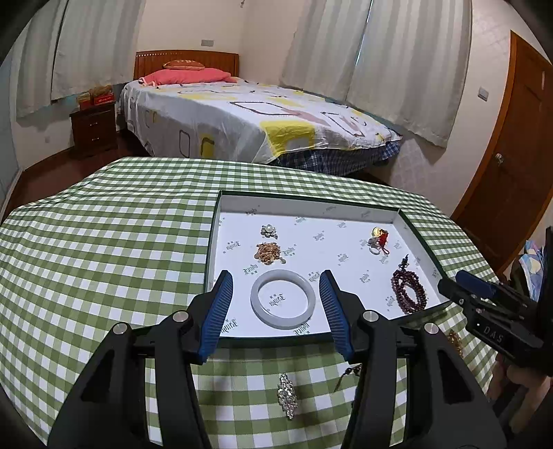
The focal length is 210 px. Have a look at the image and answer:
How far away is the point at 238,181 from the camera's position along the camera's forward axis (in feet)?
1.401

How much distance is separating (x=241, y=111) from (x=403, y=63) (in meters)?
1.439

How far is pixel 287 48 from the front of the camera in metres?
1.726

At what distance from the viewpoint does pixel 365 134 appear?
3.436 ft

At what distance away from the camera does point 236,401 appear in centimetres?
12.8

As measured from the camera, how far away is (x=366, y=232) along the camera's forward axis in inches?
13.34

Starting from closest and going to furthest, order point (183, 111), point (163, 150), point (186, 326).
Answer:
point (186, 326)
point (183, 111)
point (163, 150)

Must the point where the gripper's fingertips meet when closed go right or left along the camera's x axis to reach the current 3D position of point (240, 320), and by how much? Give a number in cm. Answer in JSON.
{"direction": "left", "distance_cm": 3.5}

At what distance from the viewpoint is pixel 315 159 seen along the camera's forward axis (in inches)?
26.45

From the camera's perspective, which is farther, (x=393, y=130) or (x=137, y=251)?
(x=393, y=130)

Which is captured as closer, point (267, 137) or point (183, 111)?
point (267, 137)

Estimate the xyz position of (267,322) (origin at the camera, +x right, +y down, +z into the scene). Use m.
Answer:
(-0.009, 0.097, 0.191)

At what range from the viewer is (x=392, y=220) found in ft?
1.225

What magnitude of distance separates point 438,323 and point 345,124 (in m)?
0.995

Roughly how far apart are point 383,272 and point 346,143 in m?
0.694

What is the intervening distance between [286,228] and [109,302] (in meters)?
0.253

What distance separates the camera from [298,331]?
0.191 meters

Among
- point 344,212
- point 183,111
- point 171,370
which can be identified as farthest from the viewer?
point 183,111

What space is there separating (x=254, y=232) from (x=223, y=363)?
0.176m

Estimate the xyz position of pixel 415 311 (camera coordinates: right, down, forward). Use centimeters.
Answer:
(18.3, 11.7, 22.0)

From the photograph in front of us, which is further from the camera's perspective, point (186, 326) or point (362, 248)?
point (362, 248)

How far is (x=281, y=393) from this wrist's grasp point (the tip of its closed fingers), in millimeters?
110

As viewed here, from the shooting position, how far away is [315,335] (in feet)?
0.518

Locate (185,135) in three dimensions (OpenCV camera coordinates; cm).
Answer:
(-35.5, -33.6, 72.2)

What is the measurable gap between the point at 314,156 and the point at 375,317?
25.68 inches

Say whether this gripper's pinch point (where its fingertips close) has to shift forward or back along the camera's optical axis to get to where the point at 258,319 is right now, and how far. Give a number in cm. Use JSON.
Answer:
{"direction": "forward", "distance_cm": 6.4}

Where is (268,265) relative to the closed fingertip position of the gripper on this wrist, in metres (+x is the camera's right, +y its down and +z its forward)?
(-0.010, 0.016, 0.121)
